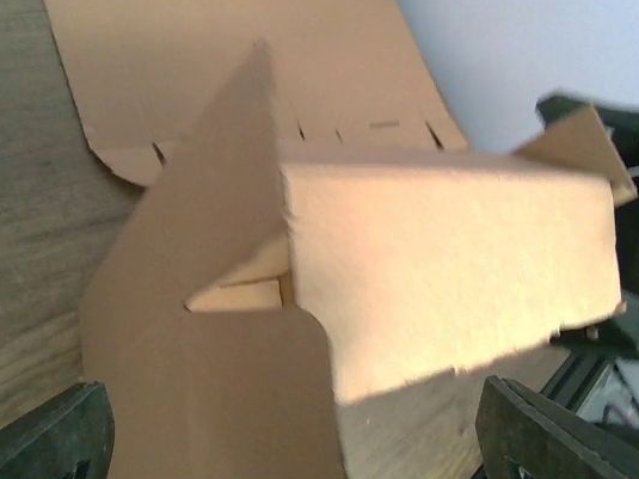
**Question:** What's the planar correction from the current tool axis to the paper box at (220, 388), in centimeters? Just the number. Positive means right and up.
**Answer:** (-2.2, -2.5)

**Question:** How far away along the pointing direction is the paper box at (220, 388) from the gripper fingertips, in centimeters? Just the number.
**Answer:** 3.2

